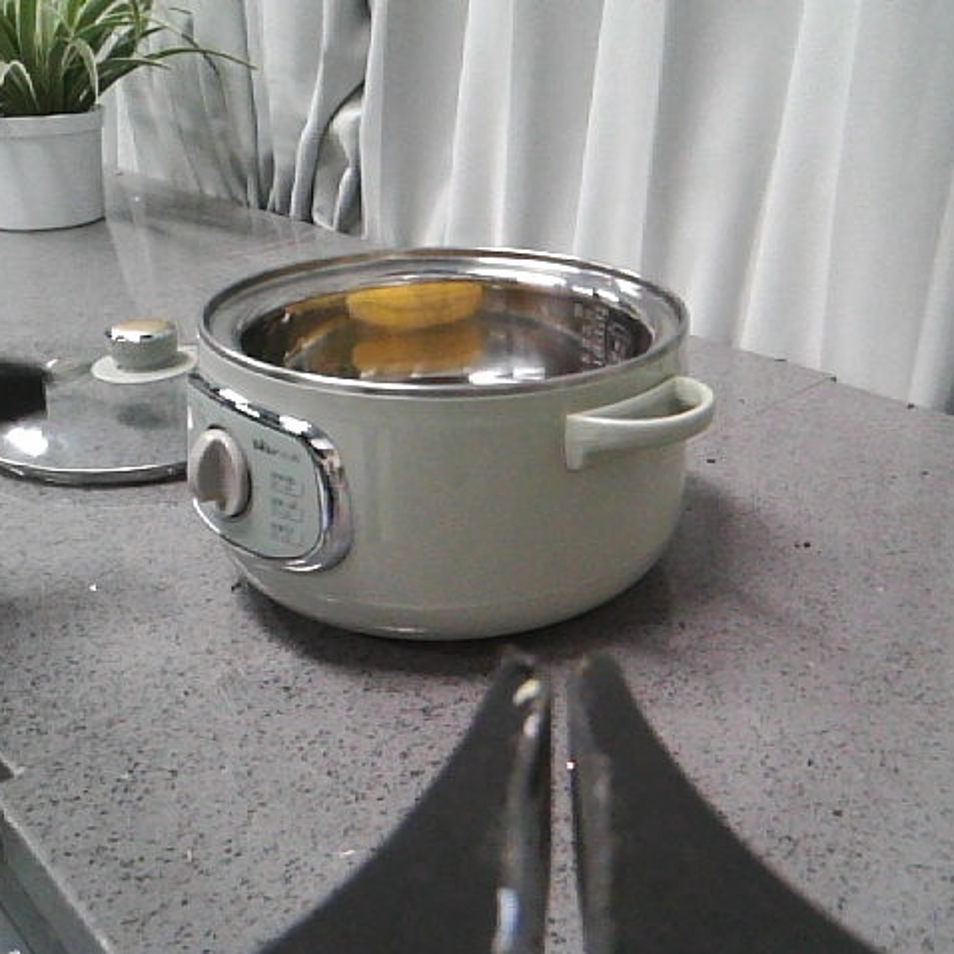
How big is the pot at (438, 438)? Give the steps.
True span ≈ 21.5 cm
Opposite edges: (190, 444), (681, 444)
Apparent span = 681 - 190 = 491 px
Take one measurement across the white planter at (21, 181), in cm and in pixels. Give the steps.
True span ≈ 12.6 cm
Opposite edges: (21, 118), (21, 228)
Apparent span = 228 - 118 = 110 px
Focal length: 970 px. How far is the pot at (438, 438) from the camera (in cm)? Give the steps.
Depth = focal length · true span / apparent span = 970 · 21.5 / 491 = 42.5 cm
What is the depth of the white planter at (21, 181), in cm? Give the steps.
Depth = focal length · true span / apparent span = 970 · 12.6 / 110 = 111.1 cm
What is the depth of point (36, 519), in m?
0.553
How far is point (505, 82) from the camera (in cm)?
94.5
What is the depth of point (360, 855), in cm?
34.0
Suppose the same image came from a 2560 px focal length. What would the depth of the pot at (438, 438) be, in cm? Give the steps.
Depth = focal length · true span / apparent span = 2560 · 21.5 / 491 = 112.1 cm
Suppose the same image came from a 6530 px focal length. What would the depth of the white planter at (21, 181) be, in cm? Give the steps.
Depth = focal length · true span / apparent span = 6530 · 12.6 / 110 = 748.0 cm
